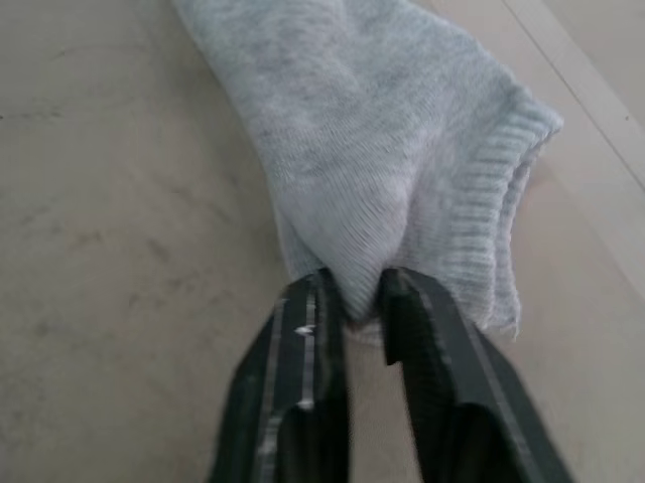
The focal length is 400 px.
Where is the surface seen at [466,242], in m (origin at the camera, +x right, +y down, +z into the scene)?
(0.038, 0.001, 0.104)

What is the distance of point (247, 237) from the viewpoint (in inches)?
4.16

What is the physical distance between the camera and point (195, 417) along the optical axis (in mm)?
89

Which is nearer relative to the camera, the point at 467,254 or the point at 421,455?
the point at 421,455

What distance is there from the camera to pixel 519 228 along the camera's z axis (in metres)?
0.122

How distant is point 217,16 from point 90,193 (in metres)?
0.065

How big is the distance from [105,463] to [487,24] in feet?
0.635

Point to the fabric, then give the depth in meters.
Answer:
(383, 132), 0.110 meters

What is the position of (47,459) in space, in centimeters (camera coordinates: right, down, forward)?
(-5.7, 4.6, 8.1)

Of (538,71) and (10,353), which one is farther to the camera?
(538,71)

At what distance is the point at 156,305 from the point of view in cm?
9.7

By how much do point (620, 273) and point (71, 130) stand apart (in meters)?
0.175

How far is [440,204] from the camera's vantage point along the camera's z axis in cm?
10.8

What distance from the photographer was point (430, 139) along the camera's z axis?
11.4 cm

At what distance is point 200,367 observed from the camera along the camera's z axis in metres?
0.093

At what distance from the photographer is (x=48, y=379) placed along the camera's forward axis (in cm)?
8.6

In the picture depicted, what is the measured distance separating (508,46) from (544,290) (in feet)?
0.335
